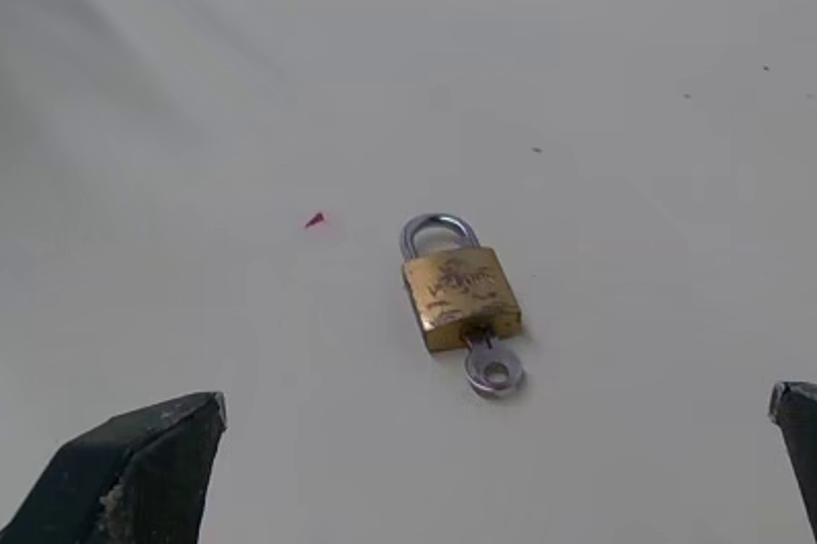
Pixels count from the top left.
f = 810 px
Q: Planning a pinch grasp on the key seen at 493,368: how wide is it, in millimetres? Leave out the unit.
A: 13
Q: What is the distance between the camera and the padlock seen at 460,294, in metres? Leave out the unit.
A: 0.192
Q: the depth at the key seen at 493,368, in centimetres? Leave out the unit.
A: 18.9
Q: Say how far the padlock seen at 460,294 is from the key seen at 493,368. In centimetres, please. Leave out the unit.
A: 1.9
